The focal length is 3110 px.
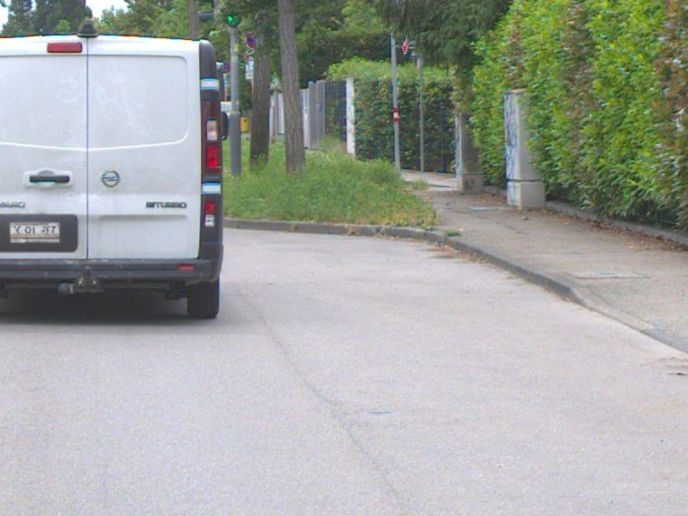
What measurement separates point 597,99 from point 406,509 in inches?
862

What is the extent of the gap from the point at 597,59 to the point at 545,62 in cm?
540

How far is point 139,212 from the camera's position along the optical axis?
20.2 metres

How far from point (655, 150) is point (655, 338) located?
9.60 meters

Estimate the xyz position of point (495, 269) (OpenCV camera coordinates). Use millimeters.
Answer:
(1376, 103, 28438)

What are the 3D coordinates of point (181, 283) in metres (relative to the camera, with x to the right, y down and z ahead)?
(-1.06, 0.17, 20.20)

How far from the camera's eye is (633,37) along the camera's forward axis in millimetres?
31197

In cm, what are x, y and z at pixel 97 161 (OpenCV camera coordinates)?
(-160, -63, 2019)

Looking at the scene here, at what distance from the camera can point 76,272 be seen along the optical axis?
792 inches

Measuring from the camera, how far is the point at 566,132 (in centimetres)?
3647

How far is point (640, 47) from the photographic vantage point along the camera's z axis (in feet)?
103

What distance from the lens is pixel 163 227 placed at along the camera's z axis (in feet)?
66.4

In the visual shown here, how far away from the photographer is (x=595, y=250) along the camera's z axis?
30.0 metres

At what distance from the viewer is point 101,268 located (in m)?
20.2

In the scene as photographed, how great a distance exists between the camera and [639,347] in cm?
2035
